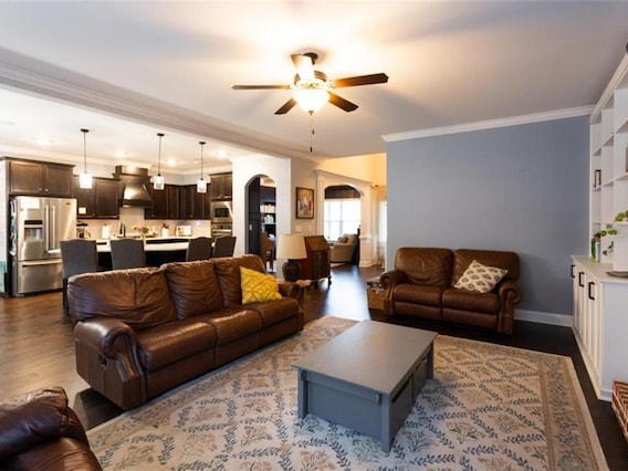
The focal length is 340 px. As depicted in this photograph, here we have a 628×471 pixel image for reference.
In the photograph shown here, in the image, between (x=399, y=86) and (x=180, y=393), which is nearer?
(x=180, y=393)

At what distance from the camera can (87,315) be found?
270 cm

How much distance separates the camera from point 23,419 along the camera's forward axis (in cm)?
119

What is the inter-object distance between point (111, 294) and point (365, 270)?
7210 mm

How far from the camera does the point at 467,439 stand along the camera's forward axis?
2151 millimetres

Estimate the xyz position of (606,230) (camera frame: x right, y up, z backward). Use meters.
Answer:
(2.71, 0.05, -3.24)

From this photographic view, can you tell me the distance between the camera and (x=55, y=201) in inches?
255

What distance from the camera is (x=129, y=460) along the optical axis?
193 cm

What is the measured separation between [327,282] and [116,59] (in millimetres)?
5488

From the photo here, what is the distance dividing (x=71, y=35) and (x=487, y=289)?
4.82 metres

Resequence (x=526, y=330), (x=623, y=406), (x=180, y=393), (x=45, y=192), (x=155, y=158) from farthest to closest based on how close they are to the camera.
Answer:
1. (x=155, y=158)
2. (x=45, y=192)
3. (x=526, y=330)
4. (x=180, y=393)
5. (x=623, y=406)

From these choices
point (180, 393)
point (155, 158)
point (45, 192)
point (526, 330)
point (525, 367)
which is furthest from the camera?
point (155, 158)

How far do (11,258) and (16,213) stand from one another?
2.64 feet

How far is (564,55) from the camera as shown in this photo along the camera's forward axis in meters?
2.93

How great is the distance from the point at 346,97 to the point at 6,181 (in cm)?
633

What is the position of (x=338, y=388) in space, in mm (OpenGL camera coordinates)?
(156, -970, -2183)

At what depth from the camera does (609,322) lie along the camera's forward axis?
8.49 feet

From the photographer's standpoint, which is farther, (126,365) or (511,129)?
(511,129)

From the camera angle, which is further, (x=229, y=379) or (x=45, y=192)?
(x=45, y=192)

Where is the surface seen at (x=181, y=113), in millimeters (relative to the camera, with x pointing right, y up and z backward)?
(-1673, 1545, -4320)

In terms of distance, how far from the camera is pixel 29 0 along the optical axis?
6.96 feet

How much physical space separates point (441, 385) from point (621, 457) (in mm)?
1103

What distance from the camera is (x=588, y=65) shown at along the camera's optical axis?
3.12 metres
